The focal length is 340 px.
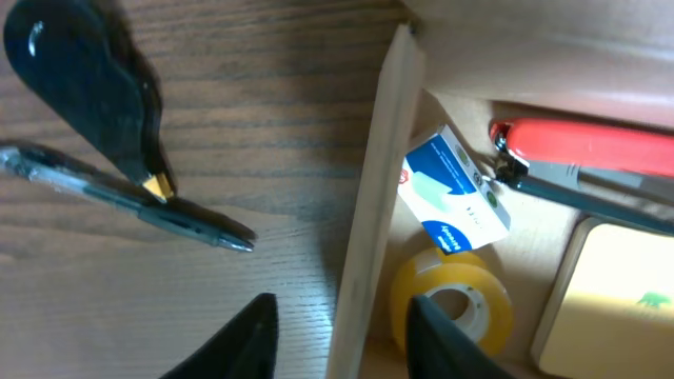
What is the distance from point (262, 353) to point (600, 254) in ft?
0.503

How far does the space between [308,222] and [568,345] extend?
14.2cm

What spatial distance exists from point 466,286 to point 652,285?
85 mm

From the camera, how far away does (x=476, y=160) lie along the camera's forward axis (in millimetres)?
155

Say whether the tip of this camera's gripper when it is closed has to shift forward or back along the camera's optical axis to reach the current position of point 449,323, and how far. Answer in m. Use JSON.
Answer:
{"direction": "back", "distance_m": 0.021}

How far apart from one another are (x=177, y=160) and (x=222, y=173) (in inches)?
0.91

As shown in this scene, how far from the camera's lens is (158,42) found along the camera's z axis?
0.155 metres

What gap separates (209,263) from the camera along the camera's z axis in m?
0.178

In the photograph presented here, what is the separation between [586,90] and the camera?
0.132m

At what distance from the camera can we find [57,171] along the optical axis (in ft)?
0.549

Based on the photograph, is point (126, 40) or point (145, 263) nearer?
point (126, 40)

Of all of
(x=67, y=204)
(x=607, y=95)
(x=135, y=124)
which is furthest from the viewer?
(x=67, y=204)

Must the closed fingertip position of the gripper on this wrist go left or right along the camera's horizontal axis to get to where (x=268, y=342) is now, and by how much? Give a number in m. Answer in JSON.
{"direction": "left", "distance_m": 0.017}

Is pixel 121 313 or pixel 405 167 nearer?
pixel 405 167

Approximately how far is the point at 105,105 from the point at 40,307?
13.0cm

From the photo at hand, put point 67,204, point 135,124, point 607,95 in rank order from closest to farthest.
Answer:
point 607,95 < point 135,124 < point 67,204

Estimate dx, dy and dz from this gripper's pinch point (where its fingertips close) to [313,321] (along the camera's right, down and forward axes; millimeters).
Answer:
(-13, 37, 87)

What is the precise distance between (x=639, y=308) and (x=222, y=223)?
20.3 cm

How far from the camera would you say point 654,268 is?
15.2 cm

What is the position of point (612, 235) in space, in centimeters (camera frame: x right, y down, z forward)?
(12.0, 2.0, 14.9)

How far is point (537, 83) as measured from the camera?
13.4 centimetres

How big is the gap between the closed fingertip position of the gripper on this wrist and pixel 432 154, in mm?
74

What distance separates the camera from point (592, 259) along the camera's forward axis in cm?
15.3

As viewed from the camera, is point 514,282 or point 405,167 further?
point 514,282

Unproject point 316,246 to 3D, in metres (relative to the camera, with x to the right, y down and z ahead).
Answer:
(-0.012, 0.029, 0.172)

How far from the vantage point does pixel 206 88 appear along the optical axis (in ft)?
0.519

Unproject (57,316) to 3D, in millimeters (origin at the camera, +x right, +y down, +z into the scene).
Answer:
(-160, 72, 191)
